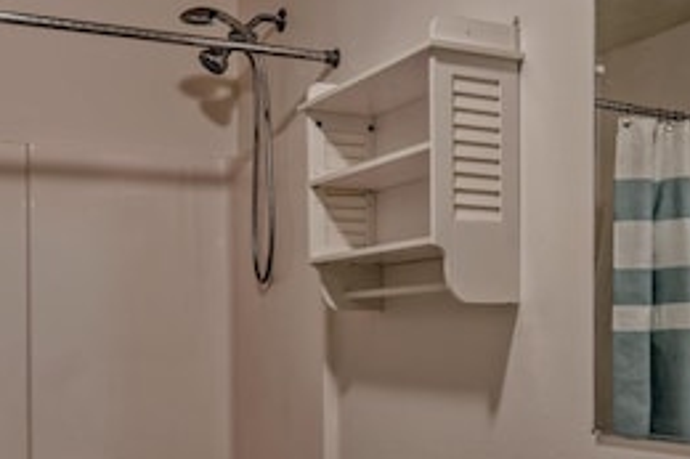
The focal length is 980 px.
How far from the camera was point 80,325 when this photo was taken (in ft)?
9.90

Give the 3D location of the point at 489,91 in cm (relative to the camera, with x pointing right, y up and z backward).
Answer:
(27, 25, -180)

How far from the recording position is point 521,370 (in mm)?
1780

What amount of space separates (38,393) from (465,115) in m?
1.76

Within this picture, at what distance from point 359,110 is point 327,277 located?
376 millimetres

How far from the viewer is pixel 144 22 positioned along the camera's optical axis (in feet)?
10.5

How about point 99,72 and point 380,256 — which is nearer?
point 380,256

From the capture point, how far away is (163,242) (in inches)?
125

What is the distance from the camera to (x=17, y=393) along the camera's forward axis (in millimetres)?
2907

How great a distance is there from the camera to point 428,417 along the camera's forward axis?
81.1 inches

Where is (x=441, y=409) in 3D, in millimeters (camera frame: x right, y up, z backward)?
(205, -381, -2015)

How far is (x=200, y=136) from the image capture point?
10.7ft

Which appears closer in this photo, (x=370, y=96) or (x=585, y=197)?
(x=585, y=197)

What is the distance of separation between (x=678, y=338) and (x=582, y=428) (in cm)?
25

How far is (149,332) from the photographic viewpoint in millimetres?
3111

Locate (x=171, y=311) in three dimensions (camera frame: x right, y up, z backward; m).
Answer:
(-0.55, -0.27, -3.15)

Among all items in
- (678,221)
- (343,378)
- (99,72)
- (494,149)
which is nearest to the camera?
(678,221)

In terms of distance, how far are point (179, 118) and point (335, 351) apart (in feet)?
3.67

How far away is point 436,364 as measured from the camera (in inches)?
80.6

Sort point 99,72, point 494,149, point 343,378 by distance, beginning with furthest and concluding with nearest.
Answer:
1. point 99,72
2. point 343,378
3. point 494,149

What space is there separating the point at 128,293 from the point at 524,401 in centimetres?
167

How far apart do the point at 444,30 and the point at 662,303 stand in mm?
622
